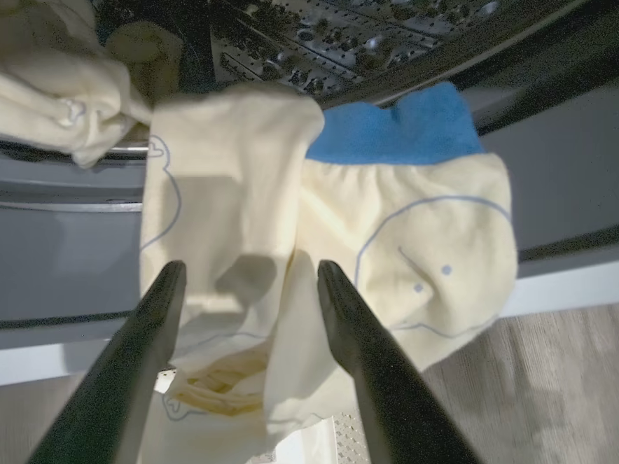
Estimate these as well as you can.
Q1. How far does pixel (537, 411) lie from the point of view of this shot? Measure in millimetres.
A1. 577

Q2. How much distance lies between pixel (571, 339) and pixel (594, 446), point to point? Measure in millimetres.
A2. 163

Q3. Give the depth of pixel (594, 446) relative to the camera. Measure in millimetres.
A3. 593

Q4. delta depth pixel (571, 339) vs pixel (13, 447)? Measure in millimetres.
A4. 280

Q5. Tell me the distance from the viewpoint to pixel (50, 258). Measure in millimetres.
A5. 137

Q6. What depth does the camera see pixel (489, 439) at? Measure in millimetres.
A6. 539

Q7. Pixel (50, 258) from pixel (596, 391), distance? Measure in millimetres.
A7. 798

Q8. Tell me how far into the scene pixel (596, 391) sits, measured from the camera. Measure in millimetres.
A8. 625

